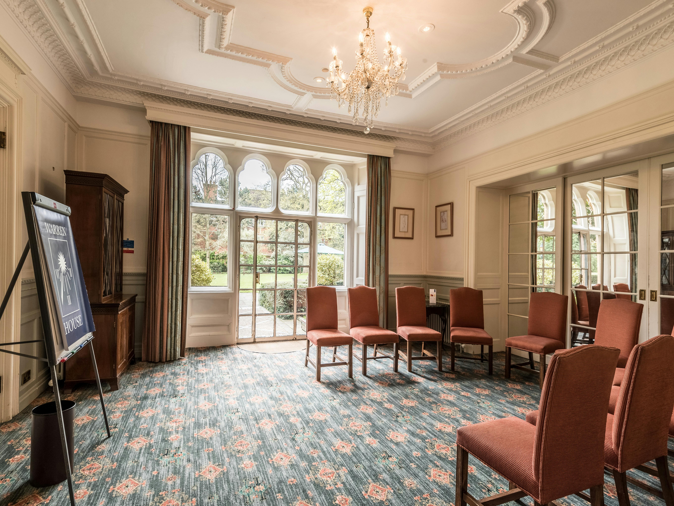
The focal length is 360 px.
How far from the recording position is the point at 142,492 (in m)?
2.02

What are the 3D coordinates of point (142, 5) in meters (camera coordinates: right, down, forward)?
(-1.55, -1.97, 2.86)

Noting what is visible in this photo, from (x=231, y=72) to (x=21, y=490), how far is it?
3849 millimetres

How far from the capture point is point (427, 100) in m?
4.52

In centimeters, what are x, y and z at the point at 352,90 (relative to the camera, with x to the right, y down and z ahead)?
(13, -138, 308)

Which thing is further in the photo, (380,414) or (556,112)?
(556,112)

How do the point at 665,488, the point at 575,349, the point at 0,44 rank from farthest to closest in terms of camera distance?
the point at 0,44 > the point at 665,488 > the point at 575,349

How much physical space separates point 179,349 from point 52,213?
263 centimetres

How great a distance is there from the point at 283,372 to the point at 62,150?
11.2 feet

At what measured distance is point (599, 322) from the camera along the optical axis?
3223 millimetres

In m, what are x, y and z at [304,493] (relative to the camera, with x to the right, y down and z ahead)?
(-0.19, 1.37, 2.07)

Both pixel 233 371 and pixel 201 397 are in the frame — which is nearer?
pixel 201 397

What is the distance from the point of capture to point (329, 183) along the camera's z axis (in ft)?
20.0

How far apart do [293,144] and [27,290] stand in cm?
357

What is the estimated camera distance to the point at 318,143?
5.34 m

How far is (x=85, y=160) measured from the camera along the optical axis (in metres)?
4.29

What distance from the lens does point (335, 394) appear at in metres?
3.58

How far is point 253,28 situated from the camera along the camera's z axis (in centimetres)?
317

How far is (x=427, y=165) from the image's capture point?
20.3ft

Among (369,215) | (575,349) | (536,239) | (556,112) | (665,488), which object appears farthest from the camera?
(369,215)

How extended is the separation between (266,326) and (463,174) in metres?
3.72

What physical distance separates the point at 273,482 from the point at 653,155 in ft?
14.1

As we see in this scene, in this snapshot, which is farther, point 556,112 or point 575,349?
point 556,112
